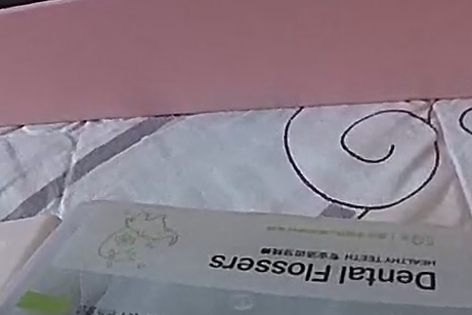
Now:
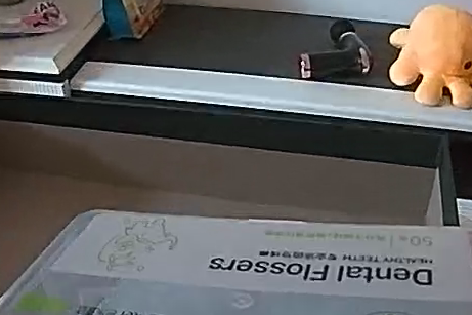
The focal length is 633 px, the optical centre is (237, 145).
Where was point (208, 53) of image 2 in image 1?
out of view
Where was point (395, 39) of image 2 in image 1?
out of view
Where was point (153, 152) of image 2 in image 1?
out of view
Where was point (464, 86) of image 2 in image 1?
out of view
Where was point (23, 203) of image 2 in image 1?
out of view
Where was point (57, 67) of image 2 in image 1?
out of view
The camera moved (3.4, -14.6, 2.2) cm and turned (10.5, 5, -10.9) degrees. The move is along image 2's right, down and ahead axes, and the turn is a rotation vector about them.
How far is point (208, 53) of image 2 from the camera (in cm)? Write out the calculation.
In image 1: out of view, so can't triangulate
Depth ≈ 118.7 cm
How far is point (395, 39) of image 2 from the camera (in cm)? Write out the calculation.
In image 1: out of view, so can't triangulate
Depth ≈ 112.4 cm
